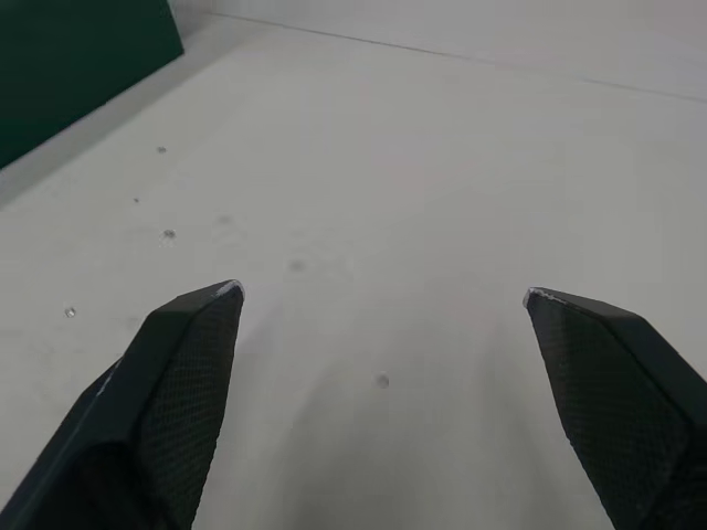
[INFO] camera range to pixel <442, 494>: 10.5 cm
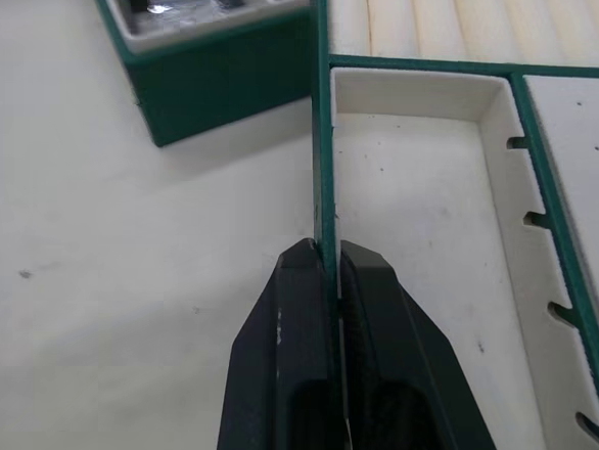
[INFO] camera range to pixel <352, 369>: 7.0 cm
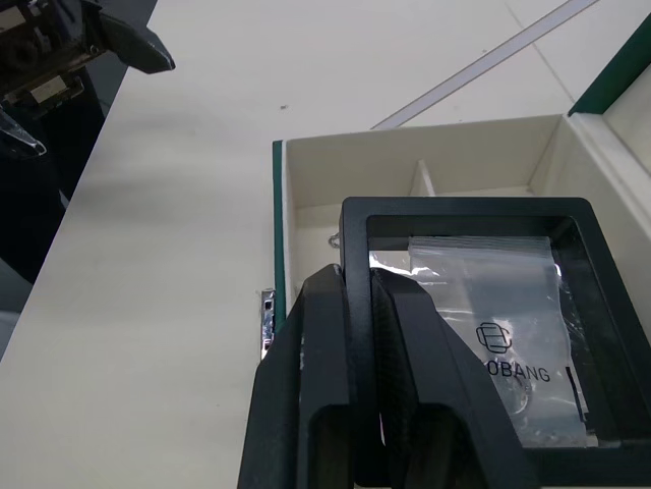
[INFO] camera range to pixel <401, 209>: 10.6 cm
